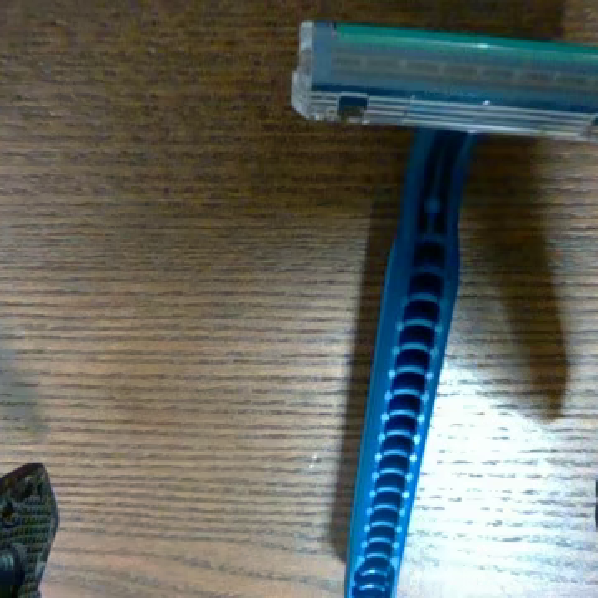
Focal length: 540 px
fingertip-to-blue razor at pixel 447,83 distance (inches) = 2.7
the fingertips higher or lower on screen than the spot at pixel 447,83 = lower
